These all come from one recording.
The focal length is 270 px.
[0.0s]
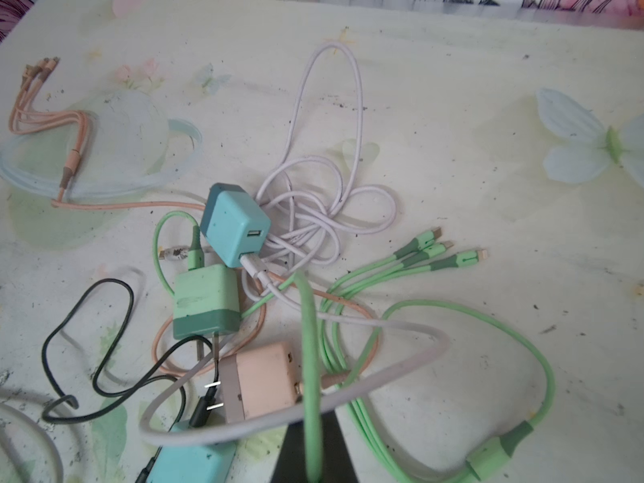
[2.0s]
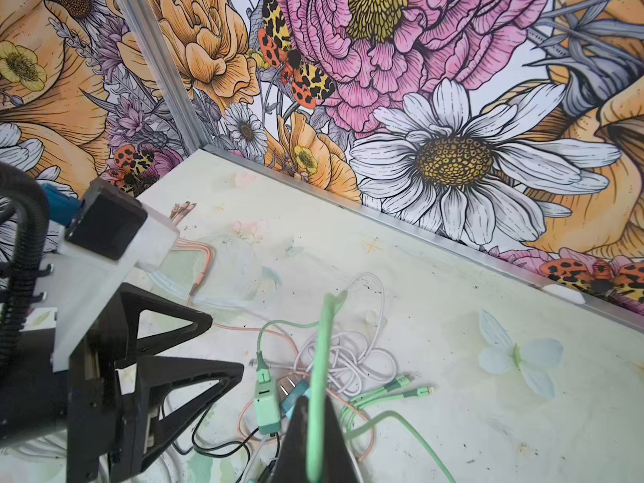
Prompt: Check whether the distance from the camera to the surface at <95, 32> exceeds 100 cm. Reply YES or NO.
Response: NO.

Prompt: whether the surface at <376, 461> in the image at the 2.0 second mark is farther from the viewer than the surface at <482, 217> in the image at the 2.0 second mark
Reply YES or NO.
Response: NO.

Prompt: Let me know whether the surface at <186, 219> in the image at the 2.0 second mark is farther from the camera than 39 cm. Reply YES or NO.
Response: YES.

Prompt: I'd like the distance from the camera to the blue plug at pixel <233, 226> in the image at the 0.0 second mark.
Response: Close to 18.3 cm.

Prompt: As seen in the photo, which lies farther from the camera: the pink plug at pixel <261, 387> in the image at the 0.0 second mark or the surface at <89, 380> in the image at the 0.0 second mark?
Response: Probably the surface at <89, 380> in the image at the 0.0 second mark.

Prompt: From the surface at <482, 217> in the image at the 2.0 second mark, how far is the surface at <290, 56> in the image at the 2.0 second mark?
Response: Around 39.7 cm.

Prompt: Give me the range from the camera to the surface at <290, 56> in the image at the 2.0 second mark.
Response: 45.1 cm from the camera.

